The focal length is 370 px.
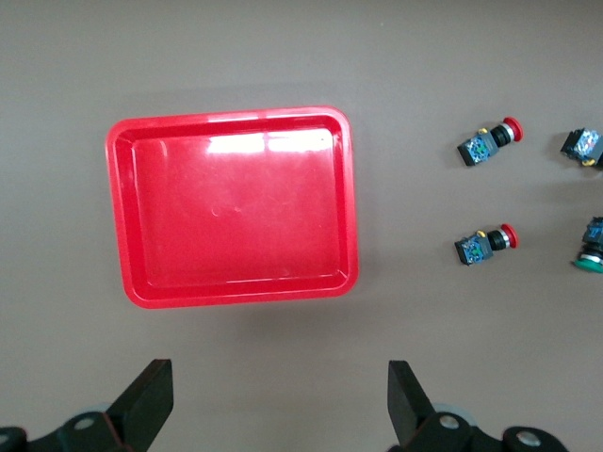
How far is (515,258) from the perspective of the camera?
549 millimetres

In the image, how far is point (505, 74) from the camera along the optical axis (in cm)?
51.5

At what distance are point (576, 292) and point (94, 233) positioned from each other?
73.3 cm

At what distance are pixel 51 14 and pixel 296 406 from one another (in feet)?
2.186

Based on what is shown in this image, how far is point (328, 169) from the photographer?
20.75 inches

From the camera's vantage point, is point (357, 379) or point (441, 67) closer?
point (441, 67)

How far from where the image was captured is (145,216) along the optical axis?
1.742 ft

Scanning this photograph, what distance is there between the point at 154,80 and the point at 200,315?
346 millimetres

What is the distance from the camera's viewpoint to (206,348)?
55.8cm

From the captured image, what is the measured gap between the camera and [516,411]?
1.898ft

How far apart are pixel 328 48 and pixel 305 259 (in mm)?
301

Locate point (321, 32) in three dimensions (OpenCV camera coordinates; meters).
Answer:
(0.024, -0.274, 0.504)

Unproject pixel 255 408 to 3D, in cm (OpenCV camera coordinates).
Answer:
(-7.7, 28.1, 57.2)

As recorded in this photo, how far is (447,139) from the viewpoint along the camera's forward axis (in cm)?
52.5

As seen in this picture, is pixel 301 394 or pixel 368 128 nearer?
pixel 368 128

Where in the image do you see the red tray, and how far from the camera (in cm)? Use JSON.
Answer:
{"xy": [118, 208], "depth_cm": 50.1}

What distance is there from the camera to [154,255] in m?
0.539
